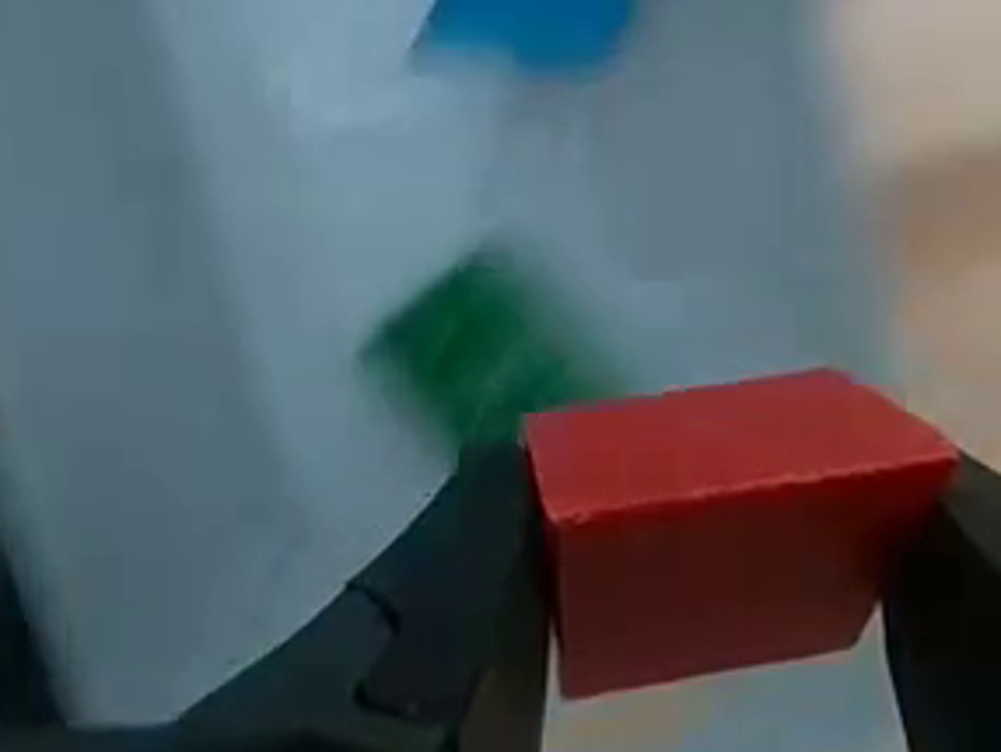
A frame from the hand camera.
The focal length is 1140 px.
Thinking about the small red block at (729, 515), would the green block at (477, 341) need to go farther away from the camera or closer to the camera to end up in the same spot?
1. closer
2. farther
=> 1. closer
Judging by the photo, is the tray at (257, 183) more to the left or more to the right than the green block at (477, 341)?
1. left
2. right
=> 1. left
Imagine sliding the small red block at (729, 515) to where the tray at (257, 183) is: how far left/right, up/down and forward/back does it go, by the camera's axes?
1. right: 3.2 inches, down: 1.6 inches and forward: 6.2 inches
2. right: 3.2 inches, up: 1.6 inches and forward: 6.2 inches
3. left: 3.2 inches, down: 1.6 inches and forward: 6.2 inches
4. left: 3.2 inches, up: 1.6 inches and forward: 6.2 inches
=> 4. left: 3.2 inches, up: 1.6 inches and forward: 6.2 inches
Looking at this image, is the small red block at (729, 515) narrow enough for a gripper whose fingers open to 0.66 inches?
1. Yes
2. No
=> 2. No
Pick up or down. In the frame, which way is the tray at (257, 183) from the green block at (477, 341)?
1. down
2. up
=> 2. up
